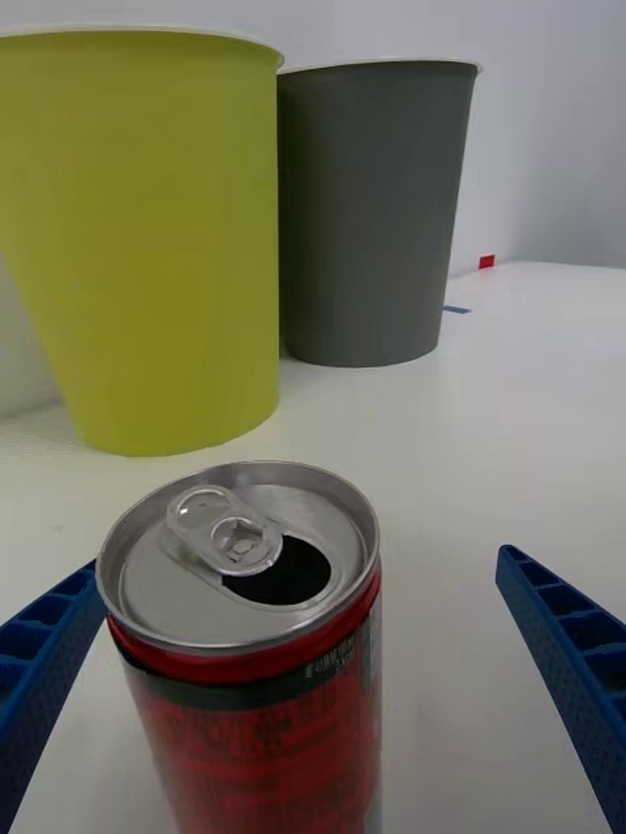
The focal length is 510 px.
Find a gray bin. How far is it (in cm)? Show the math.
Location: (371, 180)
Endpoints: (378, 61), (378, 365)
Span in the image = 365 − 61 = 304 px
Physical span ≈ 22.5 cm
Distance = focal length × physical span ÷ span in the image = 510 × 22.5 ÷ 304 = 37.7 cm
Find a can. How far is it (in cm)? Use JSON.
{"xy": [248, 639], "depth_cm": 7.8}
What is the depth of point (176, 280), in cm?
28.9
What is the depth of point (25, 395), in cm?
41.9
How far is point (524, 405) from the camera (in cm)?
37.0
